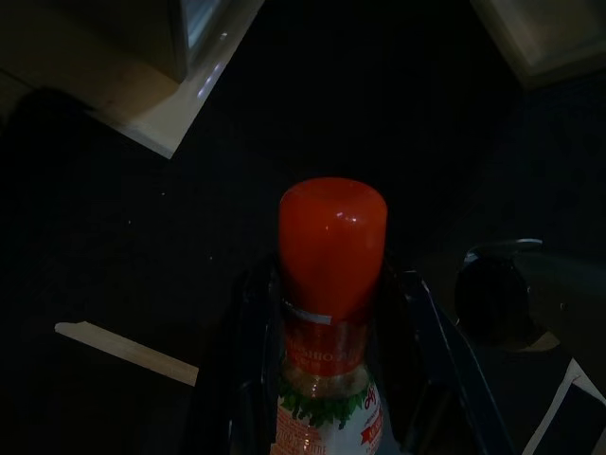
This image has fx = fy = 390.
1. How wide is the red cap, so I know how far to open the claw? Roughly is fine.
~24 mm
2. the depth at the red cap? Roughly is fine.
~79 mm
